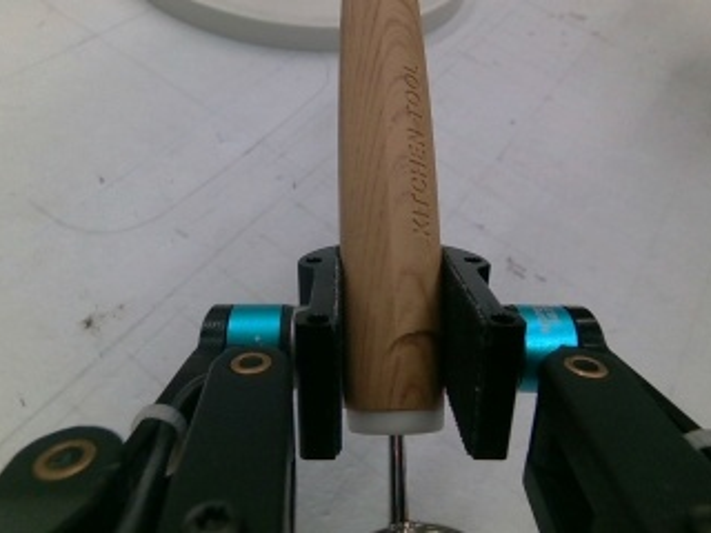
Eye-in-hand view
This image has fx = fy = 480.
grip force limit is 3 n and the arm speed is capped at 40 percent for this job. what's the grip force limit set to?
the grip force limit is set to 3 n.
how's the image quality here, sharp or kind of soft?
a bit soft and grainy
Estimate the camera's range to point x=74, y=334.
About 14.6 cm
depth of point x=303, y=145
About 20.3 cm
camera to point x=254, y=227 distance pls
About 17.7 cm
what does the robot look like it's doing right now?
it's gripping a utensil by its handle, over a pale surface.
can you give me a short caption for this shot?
gripper holding a wooden-handled kitchen tool
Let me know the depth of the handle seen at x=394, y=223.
About 8.6 cm
